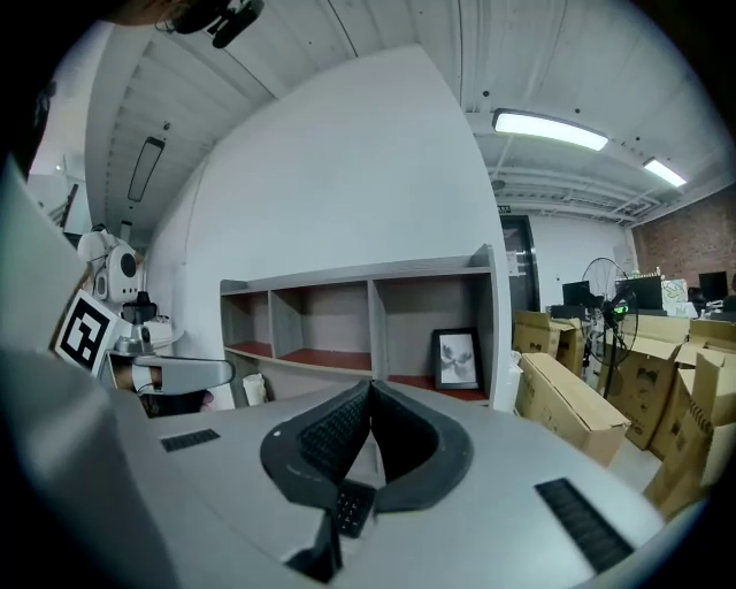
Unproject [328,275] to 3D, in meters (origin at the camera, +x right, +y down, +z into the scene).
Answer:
(-0.130, -0.060, 0.536)

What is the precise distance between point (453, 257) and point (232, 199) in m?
1.149

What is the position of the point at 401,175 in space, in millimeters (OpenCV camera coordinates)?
(102, -379, 484)

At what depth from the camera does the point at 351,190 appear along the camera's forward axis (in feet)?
1.751

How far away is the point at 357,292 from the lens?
1.710 ft

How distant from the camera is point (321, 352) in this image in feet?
1.719

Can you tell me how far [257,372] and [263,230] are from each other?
626 millimetres

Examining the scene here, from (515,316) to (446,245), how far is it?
2796 millimetres

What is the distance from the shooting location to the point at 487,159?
150.4 centimetres

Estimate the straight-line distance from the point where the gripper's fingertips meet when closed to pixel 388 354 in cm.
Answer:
40.2

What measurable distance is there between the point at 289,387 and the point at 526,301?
12.025ft

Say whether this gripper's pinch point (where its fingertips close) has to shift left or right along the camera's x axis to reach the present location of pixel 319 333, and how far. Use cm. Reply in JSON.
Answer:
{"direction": "left", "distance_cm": 16.2}

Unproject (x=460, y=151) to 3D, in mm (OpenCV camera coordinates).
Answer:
(293, -464, 428)

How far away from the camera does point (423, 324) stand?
0.460 metres

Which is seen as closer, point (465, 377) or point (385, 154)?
point (465, 377)

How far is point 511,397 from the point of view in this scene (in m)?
0.698

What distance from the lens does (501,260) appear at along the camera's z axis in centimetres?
40.1

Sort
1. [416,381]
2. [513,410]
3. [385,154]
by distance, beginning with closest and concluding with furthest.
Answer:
1. [416,381]
2. [385,154]
3. [513,410]

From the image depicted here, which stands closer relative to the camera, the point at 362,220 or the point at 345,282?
the point at 345,282

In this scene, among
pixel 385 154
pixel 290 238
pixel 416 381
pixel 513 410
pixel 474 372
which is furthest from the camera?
pixel 513 410

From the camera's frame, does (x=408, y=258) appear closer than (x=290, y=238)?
Yes

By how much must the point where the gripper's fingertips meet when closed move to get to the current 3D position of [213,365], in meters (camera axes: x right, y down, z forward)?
(-0.159, 0.022, 0.033)

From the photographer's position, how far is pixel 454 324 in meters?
0.433

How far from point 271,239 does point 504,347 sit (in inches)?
34.67

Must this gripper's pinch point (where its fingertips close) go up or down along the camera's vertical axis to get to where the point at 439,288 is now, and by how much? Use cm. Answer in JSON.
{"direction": "up", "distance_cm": 7.0}

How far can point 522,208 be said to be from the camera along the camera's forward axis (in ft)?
7.269

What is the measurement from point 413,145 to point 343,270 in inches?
19.38
